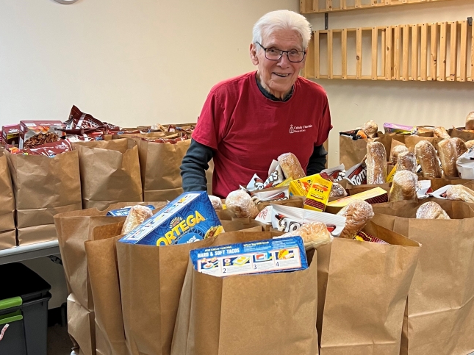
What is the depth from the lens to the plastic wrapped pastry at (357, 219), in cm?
124.4
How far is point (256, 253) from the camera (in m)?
0.982
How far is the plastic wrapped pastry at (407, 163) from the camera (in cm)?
179.7
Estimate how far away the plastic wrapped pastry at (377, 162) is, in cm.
180.2
